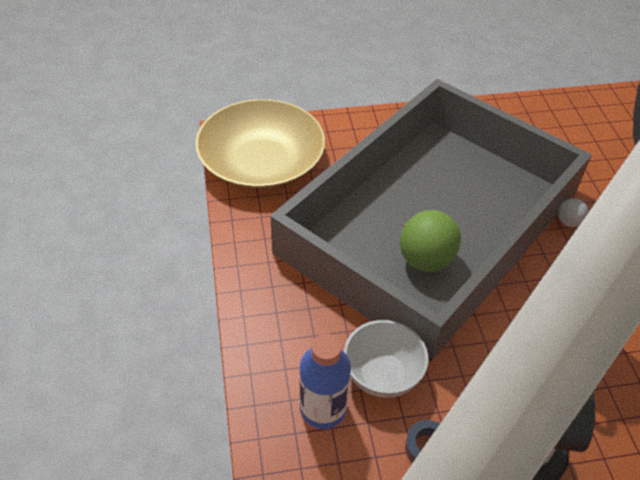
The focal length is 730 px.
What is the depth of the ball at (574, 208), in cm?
101.7
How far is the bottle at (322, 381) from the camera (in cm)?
76.0
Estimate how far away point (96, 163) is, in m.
2.16
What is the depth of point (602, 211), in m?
0.39
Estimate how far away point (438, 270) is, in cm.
93.7
